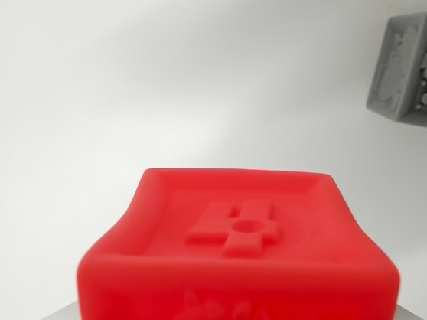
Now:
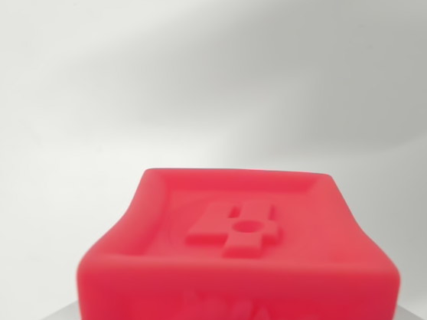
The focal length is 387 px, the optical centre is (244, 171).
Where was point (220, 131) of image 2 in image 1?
[94, 178]
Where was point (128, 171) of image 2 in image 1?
[27, 218]
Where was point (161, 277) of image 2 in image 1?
moved
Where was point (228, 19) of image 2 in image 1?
[80, 92]
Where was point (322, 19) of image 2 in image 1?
[154, 84]
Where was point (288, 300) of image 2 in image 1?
moved
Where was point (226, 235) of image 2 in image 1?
moved
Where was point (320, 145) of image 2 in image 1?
hidden
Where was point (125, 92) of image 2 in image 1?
[12, 157]
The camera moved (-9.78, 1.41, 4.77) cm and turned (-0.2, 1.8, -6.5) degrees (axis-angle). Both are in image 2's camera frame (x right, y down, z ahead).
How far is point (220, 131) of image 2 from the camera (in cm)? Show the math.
In image 1: (94, 178)
Lens distortion: small
With the camera's turn undone = (94, 178) rotated by (0.2, -1.8, 6.5) degrees = (80, 159)
Disparity in x = 80 - 220 = -140 px
Pixels from centre = 80 - 244 = -164 px
Depth = (focal length · move right - pixels from centre · move ahead) / disparity = (387 · (-9.78) - (-164) · 4.77) / (-140) = (-3784.86 - (-782.28)) / (-140) = -3002.58 / (-140) = 21.4 cm
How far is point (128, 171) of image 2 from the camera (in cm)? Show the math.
In image 1: (27, 218)
Lens distortion: small
With the camera's turn undone = (27, 218) rotated by (0.2, -1.8, 6.5) degrees = (7, 191)
Disparity in x = 7 - 128 = -121 px
Pixels from centre = 7 - 244 = -237 px
Depth = (focal length · move right - pixels from centre · move ahead) / disparity = (387 · (-9.78) - (-237) · 4.77) / (-121) = (-3784.86 - (-1130.49)) / (-121) = -2654.37 / (-121) = 21.9 cm
